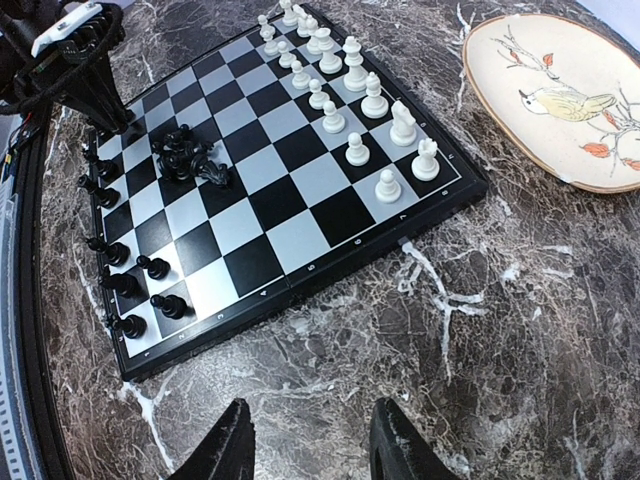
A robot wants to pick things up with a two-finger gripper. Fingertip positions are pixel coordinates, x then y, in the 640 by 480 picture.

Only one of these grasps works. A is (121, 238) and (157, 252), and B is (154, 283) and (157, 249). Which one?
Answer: B

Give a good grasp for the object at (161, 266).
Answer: [[135, 259], [176, 275]]

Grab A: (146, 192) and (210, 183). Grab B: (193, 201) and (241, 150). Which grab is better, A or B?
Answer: B

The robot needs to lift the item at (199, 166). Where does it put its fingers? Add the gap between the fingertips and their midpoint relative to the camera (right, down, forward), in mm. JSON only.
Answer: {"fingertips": [[155, 185], [209, 132]], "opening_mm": 61, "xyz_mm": [-102, -65, 255]}

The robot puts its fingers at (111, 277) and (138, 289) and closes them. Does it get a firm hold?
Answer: Yes

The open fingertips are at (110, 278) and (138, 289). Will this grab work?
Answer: Yes

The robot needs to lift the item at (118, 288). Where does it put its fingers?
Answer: [[105, 295], [142, 269]]

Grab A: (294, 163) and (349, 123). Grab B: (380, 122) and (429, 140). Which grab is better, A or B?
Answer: B

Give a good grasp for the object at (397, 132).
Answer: [[388, 149], [418, 113]]

